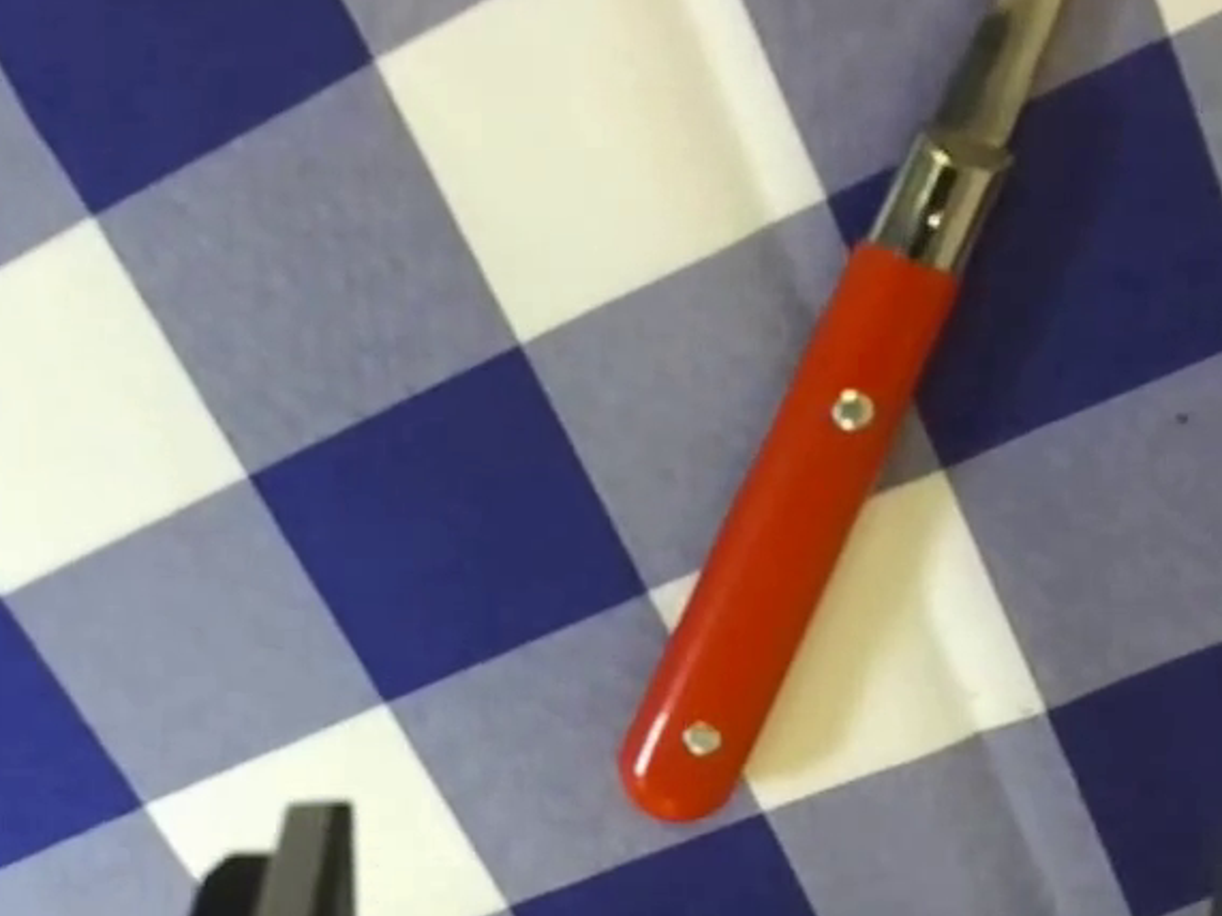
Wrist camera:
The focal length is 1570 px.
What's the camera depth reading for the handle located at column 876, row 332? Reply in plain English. 20.4cm.
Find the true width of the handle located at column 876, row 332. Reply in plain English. Probably around 1.6cm.
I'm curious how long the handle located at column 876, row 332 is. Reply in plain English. I'd guess 8.6cm.
